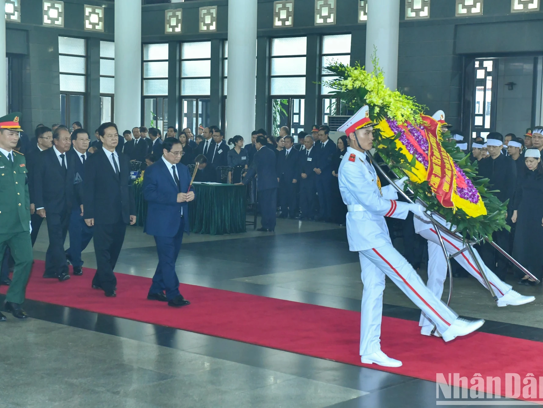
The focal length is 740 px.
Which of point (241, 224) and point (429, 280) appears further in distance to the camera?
point (241, 224)

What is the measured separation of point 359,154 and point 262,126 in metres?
15.7

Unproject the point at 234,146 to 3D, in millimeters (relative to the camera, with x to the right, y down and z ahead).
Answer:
(-728, -1128, 14673)

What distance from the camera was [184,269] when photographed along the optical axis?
9.58m

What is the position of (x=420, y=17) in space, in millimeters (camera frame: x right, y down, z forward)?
(3638, -4534, 18164)

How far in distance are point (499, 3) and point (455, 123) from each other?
2.87m

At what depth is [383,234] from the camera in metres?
5.59

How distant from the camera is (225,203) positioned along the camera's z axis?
13.1 m

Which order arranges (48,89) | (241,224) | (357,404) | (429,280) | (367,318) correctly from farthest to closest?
(48,89) > (241,224) > (429,280) > (367,318) > (357,404)

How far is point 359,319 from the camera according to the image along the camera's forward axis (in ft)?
22.9

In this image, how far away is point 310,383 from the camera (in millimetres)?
5109

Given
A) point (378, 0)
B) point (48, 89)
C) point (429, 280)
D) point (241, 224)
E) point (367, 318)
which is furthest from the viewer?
point (48, 89)

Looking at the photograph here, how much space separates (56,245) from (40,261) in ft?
5.20

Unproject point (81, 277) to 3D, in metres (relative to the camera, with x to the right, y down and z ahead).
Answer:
(-2.28, 0.88, 8.93)

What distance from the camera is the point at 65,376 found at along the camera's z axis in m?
5.16

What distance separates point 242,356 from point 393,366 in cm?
115

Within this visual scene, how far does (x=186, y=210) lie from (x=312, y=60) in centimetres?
1341

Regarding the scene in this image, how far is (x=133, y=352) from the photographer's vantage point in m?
5.81

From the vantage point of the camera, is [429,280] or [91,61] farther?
[91,61]

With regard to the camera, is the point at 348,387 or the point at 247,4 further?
the point at 247,4

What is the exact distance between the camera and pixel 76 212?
9.07 meters

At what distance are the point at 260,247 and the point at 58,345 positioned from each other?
19.6ft

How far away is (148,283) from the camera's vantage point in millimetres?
8611
